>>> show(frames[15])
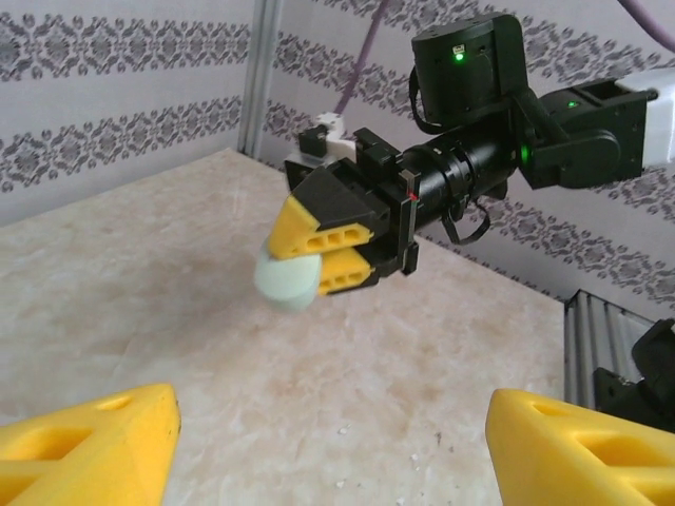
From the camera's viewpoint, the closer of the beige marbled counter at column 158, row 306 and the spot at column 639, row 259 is the beige marbled counter at column 158, row 306.
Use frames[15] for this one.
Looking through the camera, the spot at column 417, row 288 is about 627 mm away.
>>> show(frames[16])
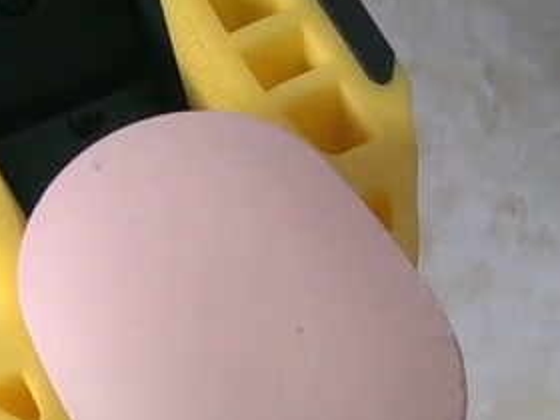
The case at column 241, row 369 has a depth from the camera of 81 mm.
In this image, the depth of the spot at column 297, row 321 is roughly 83 mm.
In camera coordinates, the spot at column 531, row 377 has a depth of 382 mm.
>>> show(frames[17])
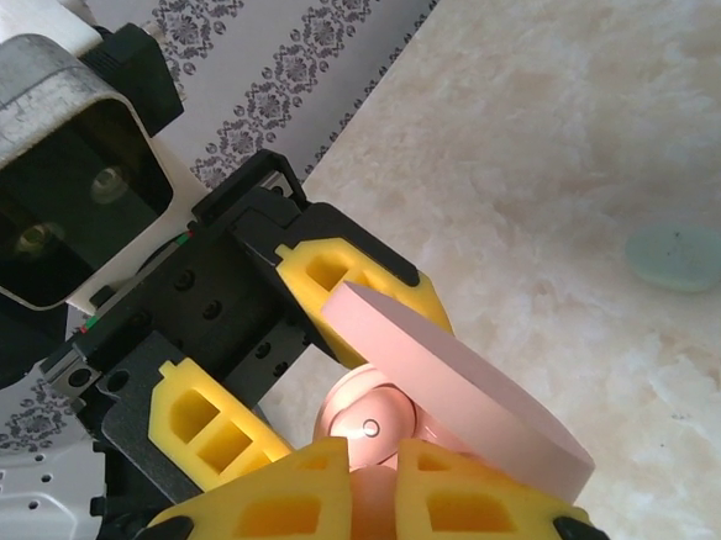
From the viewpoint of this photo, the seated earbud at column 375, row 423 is 106 mm away.
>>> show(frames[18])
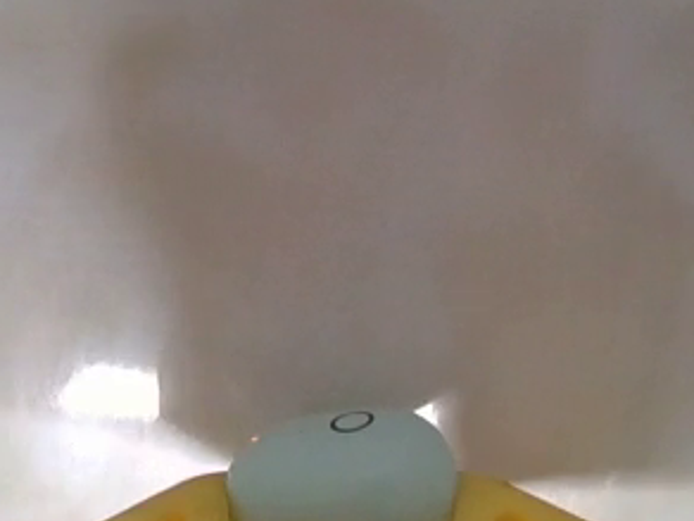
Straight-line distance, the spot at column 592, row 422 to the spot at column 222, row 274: 40 mm.
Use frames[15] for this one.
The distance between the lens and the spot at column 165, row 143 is 722 mm.
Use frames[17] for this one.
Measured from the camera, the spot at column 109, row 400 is 135 mm away.
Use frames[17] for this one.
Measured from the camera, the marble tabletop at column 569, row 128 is 429 mm away.
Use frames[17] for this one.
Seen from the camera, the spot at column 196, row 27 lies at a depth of 565 mm.
